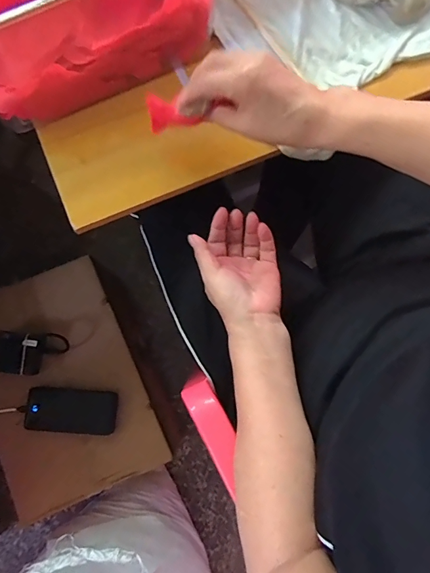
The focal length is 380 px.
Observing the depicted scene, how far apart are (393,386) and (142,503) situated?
2.127ft

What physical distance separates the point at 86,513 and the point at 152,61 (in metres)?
0.78

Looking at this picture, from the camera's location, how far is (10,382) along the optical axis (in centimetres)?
68.8

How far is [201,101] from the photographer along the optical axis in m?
0.36

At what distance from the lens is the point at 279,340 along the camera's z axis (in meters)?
0.38

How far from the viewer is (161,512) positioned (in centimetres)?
73.1

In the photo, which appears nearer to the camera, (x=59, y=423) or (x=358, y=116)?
(x=358, y=116)

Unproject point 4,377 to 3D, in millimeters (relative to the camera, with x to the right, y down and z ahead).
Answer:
(-384, 165, 688)

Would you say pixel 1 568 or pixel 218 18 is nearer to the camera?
pixel 218 18

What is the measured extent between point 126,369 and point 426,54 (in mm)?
655

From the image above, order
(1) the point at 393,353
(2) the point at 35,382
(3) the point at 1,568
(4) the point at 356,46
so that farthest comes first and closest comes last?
(3) the point at 1,568
(2) the point at 35,382
(4) the point at 356,46
(1) the point at 393,353

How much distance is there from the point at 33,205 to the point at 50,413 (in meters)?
0.60

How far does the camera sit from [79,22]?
1.286ft

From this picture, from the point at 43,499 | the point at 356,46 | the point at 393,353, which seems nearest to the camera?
the point at 393,353

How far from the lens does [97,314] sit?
2.441 ft

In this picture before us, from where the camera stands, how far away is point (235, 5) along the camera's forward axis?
0.47 meters

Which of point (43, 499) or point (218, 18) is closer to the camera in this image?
point (218, 18)

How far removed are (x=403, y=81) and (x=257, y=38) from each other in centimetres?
17.9

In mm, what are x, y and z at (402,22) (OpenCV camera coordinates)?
(223, -314, 460)

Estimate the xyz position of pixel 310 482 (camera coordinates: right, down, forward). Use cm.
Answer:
(8.0, 16.5, 31.9)

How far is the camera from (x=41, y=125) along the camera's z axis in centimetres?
43.8

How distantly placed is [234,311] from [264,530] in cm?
19.0

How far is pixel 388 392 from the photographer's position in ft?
0.80
